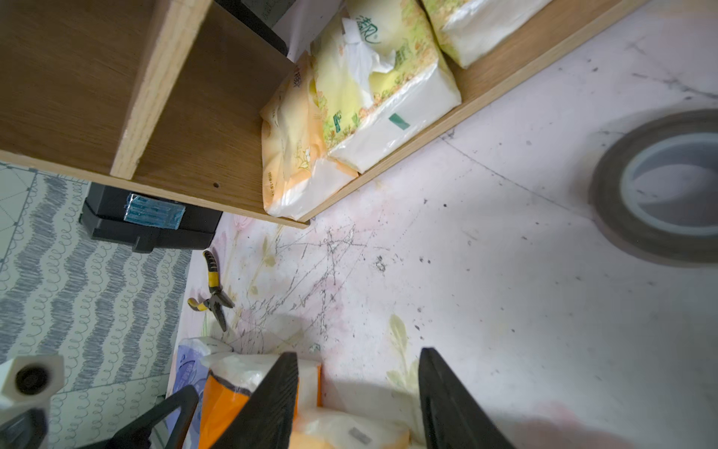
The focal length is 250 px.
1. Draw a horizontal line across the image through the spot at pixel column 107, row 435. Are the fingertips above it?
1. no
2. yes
2
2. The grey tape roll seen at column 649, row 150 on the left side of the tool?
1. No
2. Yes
1
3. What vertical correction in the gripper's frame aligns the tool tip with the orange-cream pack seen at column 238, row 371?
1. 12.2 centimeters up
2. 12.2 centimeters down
2
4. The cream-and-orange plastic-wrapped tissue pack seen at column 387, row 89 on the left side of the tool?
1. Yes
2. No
2
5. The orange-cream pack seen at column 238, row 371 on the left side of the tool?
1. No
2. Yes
2
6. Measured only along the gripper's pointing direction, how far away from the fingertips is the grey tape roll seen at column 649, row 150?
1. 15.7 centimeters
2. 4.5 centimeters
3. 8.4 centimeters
2
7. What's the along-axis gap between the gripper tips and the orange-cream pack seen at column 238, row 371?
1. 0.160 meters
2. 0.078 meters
2
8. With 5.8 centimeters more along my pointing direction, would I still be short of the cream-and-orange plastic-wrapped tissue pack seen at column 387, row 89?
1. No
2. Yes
2
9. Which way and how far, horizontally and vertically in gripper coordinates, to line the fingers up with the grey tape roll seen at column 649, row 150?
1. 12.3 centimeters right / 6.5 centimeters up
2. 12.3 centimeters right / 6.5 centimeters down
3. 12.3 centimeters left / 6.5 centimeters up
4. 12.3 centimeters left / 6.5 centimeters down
1
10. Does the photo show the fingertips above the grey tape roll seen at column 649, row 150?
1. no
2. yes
1
